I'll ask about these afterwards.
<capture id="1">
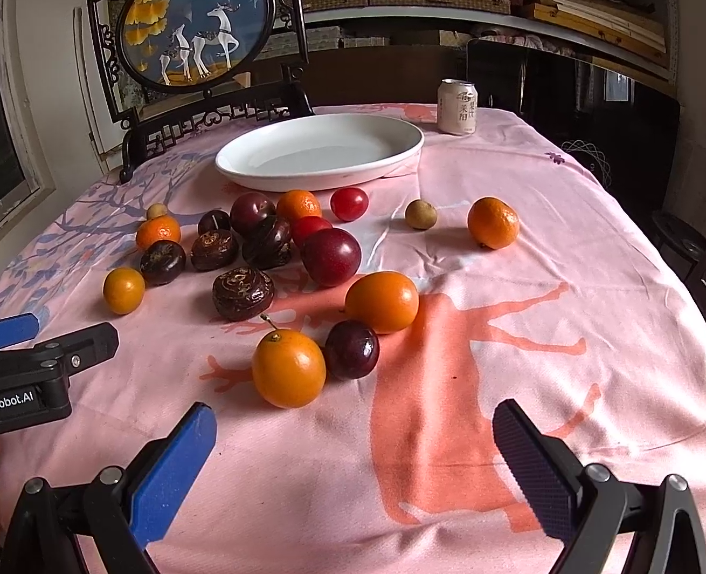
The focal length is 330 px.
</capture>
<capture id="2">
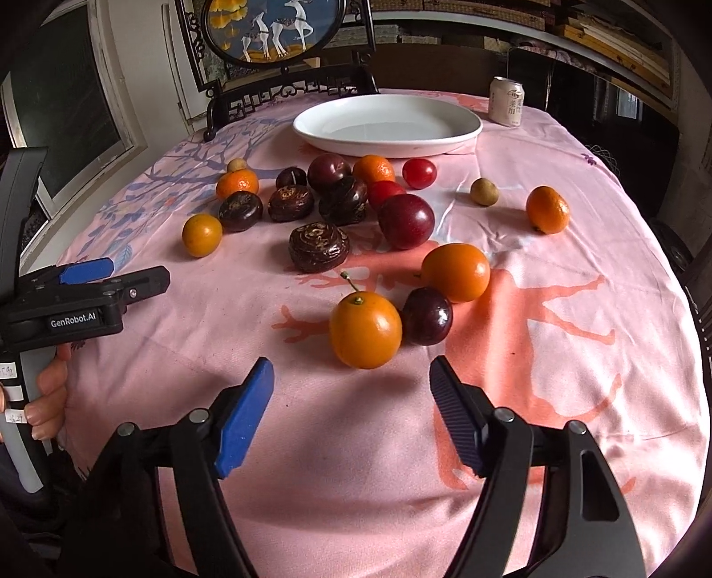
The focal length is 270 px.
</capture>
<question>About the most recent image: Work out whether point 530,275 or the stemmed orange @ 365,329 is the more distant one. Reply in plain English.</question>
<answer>It would be point 530,275.</answer>
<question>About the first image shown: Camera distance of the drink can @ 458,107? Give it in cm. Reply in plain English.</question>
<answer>I'd say 44.8 centimeters.</answer>
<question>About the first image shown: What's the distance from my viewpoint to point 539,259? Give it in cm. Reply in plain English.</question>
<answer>Its depth is about 22.8 centimeters.</answer>
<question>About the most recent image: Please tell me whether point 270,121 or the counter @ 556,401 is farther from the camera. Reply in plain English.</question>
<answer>I think point 270,121.</answer>
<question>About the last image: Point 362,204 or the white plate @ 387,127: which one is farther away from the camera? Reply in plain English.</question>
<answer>The white plate @ 387,127, it's more distant.</answer>
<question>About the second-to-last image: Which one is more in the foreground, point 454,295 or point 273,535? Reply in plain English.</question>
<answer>Point 273,535 is closer to the camera.</answer>
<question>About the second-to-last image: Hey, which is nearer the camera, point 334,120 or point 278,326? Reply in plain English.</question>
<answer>The nearer one is point 278,326.</answer>
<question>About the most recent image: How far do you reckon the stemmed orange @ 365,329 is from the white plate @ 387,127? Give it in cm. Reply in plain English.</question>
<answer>Somewhere around 34.7 centimeters.</answer>
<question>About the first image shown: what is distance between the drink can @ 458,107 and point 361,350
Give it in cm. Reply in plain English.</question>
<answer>Roughly 45.8 centimeters.</answer>
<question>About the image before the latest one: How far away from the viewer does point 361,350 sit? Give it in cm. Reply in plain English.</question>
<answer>The camera is 15.5 centimeters from point 361,350.</answer>
